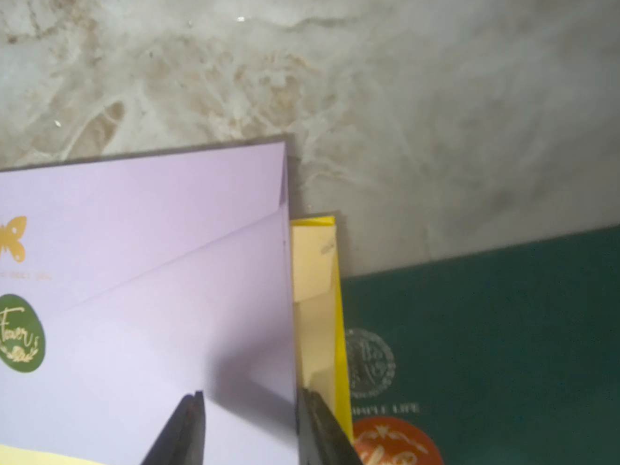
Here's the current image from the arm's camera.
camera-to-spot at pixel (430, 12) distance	7.7 centimetres
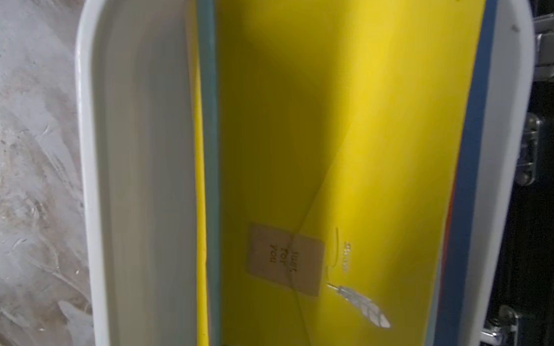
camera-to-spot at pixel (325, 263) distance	14.6 centimetres
